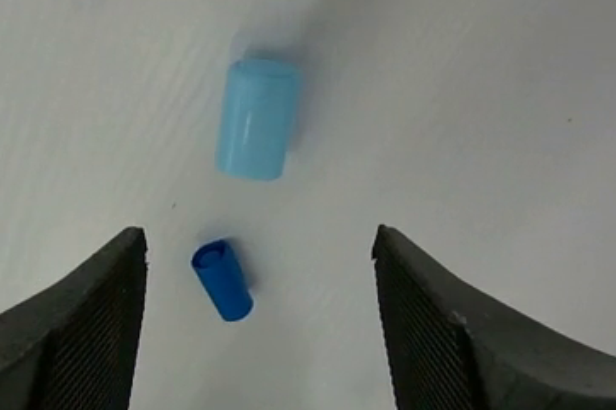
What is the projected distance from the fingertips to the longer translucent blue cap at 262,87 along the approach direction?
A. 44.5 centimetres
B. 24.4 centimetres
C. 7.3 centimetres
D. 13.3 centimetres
C. 7.3 centimetres
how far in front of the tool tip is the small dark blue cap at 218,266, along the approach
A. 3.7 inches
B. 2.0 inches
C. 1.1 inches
B. 2.0 inches
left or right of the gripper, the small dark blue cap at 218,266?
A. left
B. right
A. left
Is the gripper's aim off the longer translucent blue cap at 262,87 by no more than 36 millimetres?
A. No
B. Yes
B. Yes
